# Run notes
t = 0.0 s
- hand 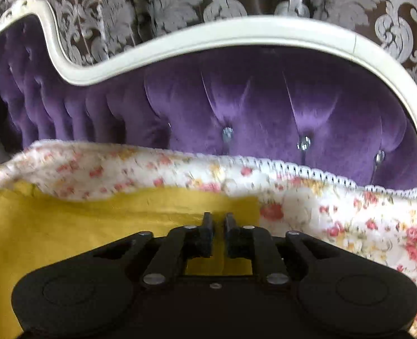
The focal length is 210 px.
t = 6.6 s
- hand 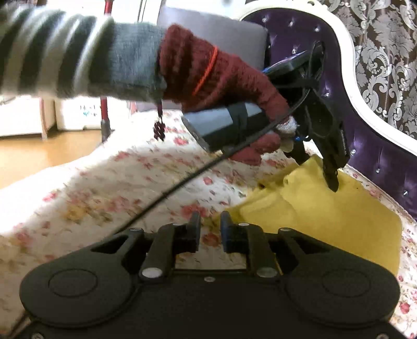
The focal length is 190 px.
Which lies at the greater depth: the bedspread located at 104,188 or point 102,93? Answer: the bedspread located at 104,188
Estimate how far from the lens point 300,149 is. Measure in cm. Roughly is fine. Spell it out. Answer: twenty-five centimetres
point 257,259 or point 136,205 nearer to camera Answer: point 257,259
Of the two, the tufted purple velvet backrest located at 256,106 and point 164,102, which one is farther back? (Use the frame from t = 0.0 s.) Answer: point 164,102
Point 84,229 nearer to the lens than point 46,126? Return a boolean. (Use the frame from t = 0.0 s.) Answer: true
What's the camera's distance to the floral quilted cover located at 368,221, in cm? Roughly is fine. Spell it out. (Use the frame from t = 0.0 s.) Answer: sixteen centimetres
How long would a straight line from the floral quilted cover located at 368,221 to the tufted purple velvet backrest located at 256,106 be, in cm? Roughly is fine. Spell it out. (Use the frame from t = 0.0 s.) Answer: seventeen centimetres
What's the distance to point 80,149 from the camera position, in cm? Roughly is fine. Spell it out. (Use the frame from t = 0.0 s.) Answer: thirty-three centimetres
